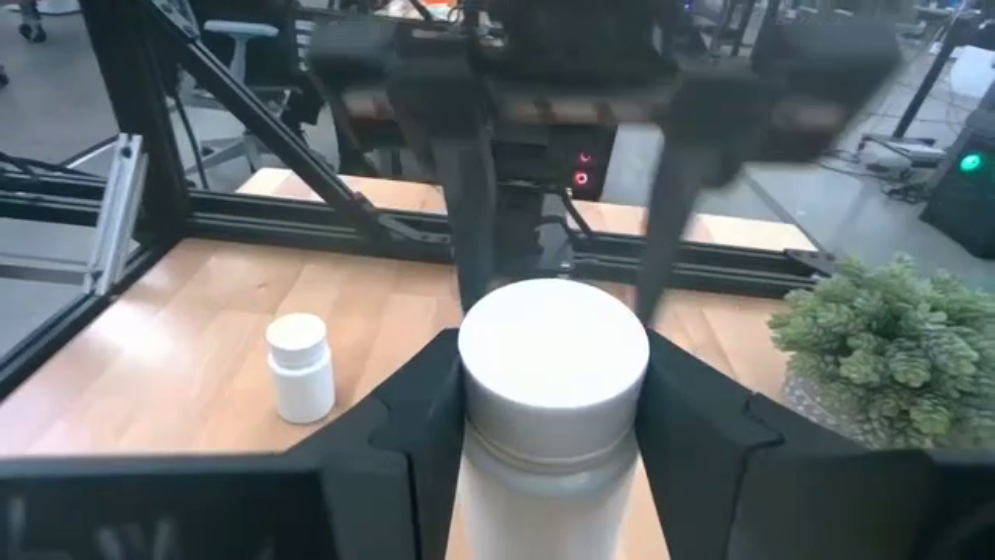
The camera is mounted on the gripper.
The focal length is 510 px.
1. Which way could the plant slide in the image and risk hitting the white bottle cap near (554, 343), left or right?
left
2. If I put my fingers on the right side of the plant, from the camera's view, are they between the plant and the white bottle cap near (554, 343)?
no
